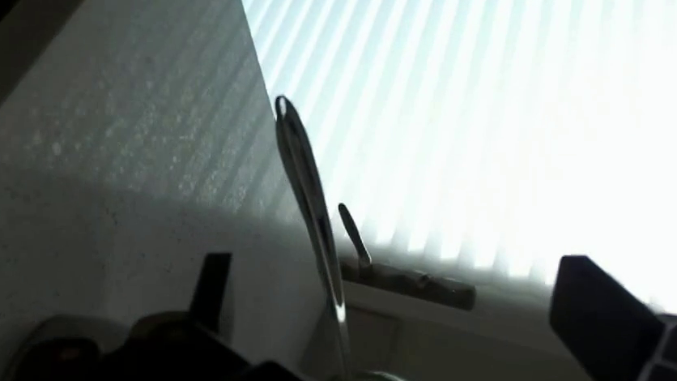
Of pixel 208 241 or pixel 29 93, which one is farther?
pixel 208 241

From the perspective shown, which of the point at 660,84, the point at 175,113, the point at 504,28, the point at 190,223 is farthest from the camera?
the point at 504,28

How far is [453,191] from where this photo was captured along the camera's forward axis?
3.229 feet

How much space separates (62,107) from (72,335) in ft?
0.353

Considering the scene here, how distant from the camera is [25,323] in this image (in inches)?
10.36

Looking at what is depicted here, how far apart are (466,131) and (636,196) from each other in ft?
0.898

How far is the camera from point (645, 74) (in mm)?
1075

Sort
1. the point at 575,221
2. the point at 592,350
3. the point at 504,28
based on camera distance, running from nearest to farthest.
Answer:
the point at 592,350, the point at 575,221, the point at 504,28

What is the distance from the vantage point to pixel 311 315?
2.494 ft

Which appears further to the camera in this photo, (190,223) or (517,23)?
(517,23)

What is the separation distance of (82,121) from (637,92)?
100.5 centimetres

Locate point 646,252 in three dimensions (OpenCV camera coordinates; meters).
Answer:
(0.440, 0.090, 0.905)

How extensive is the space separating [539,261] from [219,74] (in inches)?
26.14

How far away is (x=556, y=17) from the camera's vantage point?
3.855 feet

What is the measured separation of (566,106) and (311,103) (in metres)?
0.438

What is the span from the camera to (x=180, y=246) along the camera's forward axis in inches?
15.52

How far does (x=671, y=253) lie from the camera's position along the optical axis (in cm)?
90.1

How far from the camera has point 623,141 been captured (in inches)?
39.61

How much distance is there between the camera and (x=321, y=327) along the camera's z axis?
31.77 inches

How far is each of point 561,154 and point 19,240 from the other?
0.908m

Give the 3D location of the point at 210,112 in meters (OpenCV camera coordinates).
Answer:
(-0.087, -0.053, 0.398)

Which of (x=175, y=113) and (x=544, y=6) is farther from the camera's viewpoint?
(x=544, y=6)

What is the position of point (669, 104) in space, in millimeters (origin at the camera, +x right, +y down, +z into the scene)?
(536, -140, 1036)
